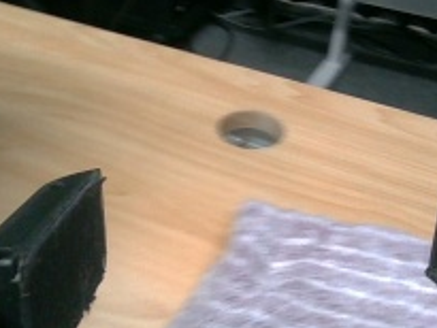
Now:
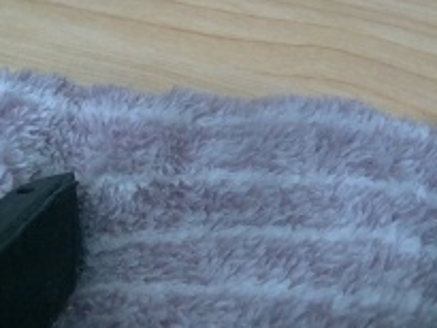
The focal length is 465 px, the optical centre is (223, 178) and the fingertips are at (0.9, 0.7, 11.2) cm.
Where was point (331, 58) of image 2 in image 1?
[380, 218]
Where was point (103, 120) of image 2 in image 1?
[291, 219]
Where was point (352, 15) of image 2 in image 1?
[391, 199]
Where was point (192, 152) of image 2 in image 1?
[328, 237]
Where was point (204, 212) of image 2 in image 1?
[333, 259]
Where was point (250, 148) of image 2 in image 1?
[351, 240]
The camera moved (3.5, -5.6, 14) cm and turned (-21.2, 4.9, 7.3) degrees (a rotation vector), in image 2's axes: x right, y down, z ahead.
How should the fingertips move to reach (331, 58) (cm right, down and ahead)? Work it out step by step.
Same point in image 1: (380, 218)
Lens distortion: small
With the camera's turn undone = (380, 218) rotated by (21.2, -4.9, -7.3) degrees = (335, 25)
Shift in y = 25 - 58 = -33 px
Pixels from centre = 25 - 178 = -153 px
Depth = (focal length * move down - pixels from centre * move ahead) / shift = (465 * (-5.6) - (-153) * 14) / (-33) = (-2604 - (-2142)) / (-33) = -462 / (-33) = 14.0 cm
Right of the camera = (x - centre x) * depth / focal length = (331 - 223) * 14.0 / 465 = 3.3 cm
Down from the camera = (y - centre y) * depth / focal length = (58 - 178) * 14.0 / 465 = -3.6 cm
From the fingertips = (right, down, depth) - fingertips = (3.3, -3.6, 14.0) - (0.9, 0.7, 11.2) = (2.4, -4.3, 2.8) cm
Between the fingers? no
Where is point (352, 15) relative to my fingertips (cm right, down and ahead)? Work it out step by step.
Same point in image 1: (391, 199)
Lens distortion: small, but the point shifts too little to triangulate reliably
Depth ~ 15.2 cm
Right of the camera = (x - centre x) * depth / focal length = (352 - 223) * 15.2 / 465 = 4.2 cm
Down from the camera = (y - centre y) * depth / focal length = (15 - 178) * 15.2 / 465 = -5.3 cm
From the fingertips = (right, down, depth) - fingertips = (4.2, -5.3, 15.2) - (0.9, 0.7, 11.2) = (3.3, -6.0, 4.0) cm
Between the fingers? no
